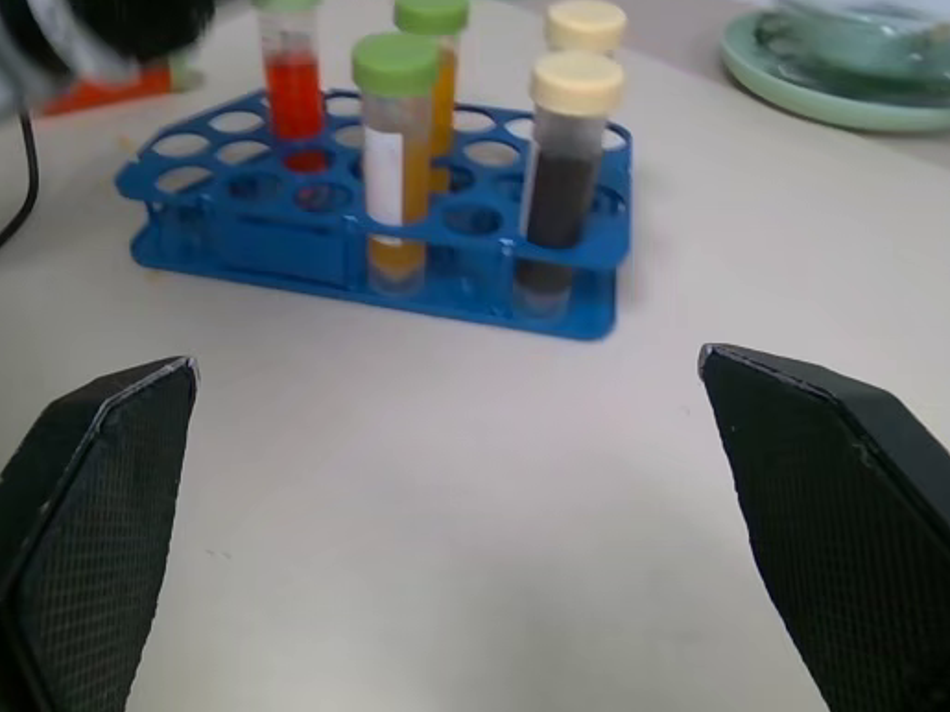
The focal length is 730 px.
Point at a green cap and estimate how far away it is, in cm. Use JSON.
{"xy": [425, 8], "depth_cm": 31.2}
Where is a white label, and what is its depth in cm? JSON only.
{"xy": [384, 146], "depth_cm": 28.2}
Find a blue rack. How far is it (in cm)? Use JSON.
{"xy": [249, 220], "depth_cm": 33.7}
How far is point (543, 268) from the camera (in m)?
0.31
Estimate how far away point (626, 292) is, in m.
0.35
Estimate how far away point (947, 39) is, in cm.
43.4
